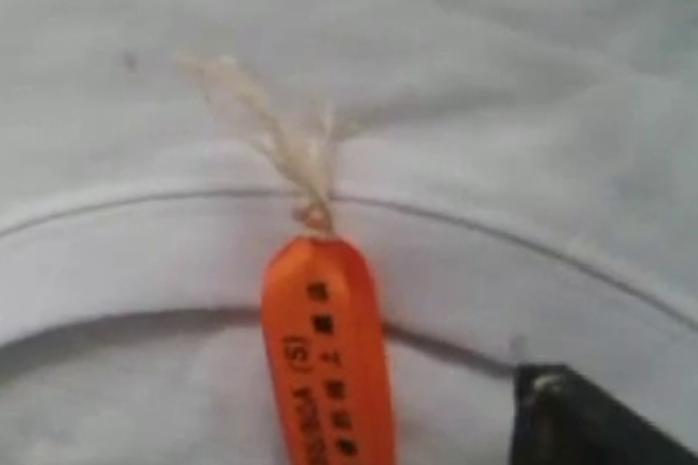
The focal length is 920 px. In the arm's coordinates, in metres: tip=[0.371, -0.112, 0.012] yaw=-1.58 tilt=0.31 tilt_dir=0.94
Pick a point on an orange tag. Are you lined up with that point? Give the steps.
Orange tag: at (326, 343)
Going straight down, the gripper lands at: (269, 390)
Error right in the picture ≈ 0.008 m
Error up in the picture ≈ 0.008 m
Picture right, in the arm's axes = (cos(yaw), sin(yaw)) = (cos(-1.58), sin(-1.58)) = (-0.009, -1.000)
Picture up, in the arm's axes = (-sin(yaw), cos(yaw)) = (1.000, -0.009)
Move = error right × picture right + error up × picture up = 0.008 × (-0.009, -1.000) + 0.008 × (1.000, -0.009) = (0.008, -0.008) m
New position = tip + move = (0.371, -0.112) + (0.008, -0.008) = (0.379, -0.120) m
Distance to move = √(0.008² + (-0.008)²) = 0.011 m
Lined up (within 0.02 m)? 0.011 < 0.02, so yes
